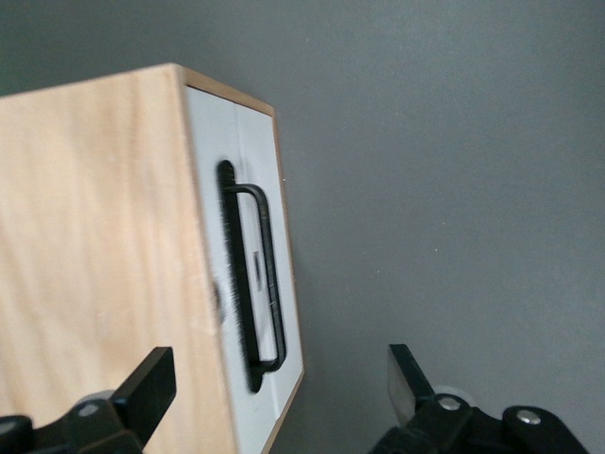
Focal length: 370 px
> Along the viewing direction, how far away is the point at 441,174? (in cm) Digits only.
41.2
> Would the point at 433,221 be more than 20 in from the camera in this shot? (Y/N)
N
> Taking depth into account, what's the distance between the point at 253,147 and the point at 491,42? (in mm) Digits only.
270
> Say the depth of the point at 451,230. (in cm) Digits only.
42.0
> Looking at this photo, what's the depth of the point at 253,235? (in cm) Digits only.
32.8
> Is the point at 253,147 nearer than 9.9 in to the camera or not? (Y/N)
N
